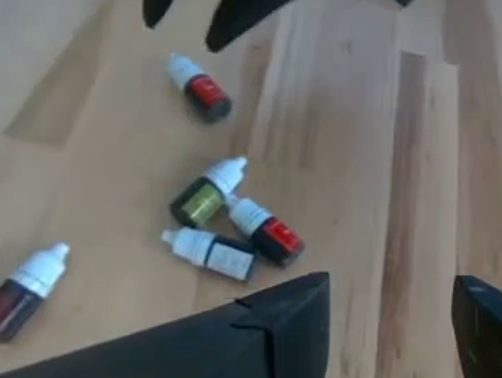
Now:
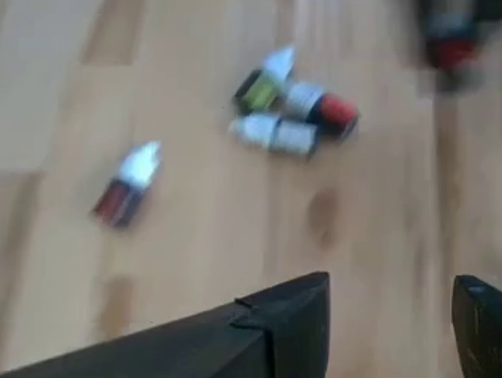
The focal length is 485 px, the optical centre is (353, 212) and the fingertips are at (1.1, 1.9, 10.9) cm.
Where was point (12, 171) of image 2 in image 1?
out of view
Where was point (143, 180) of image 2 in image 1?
[44, 286]
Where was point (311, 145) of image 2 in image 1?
[247, 271]
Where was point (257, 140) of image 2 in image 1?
[189, 256]
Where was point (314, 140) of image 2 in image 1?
[251, 266]
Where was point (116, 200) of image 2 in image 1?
[5, 306]
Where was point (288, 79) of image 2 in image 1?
[235, 194]
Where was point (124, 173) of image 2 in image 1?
[22, 275]
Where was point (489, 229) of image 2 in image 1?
out of view
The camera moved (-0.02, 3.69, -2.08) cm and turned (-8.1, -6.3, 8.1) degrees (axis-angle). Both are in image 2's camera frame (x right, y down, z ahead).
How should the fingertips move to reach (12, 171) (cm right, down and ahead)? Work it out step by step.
In image 1: out of view, so can't triangulate
Depth by eye ≈ 25.9 cm
Right of the camera ≈ -18.4 cm
Down from the camera ≈ -2.2 cm
From the fingertips = (right, down, depth) - fingertips = (-18.4, -2.2, 25.9) - (1.1, 1.9, 10.9) = (-19.5, -4.1, 15.0) cm
Between the fingers? no
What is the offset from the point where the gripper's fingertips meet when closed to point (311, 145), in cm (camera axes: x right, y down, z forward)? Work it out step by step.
In image 1: (247, 271)
Lens distortion: small
Without the rotation = (247, 271) rotated by (8.1, 6.3, -8.1) degrees = (307, 212)
Disparity in y = 212 - 145 = 67 px
Pixels from centre = 212 - 212 = 0 px
Depth = (focal length * move down - pixels from centre * move ahead) / disparity = (485 * 3.69 - 0 * (-2.08)) / 67 = (1789.65 - 0) / 67 = 1789.65 / 67 = 26.7 cm
Right of the camera = (x - centre x) * depth / focal length = (311 - 353) * 26.7 / 485 = -2.3 cm
Down from the camera = (y - centre y) * depth / focal length = (145 - 212) * 26.7 / 485 = -3.7 cm
From the fingertips = (right, down, depth) - fingertips = (-2.3, -3.7, 26.7) - (1.1, 1.9, 10.9) = (-3.4, -5.6, 15.8) cm
Between the fingers? no
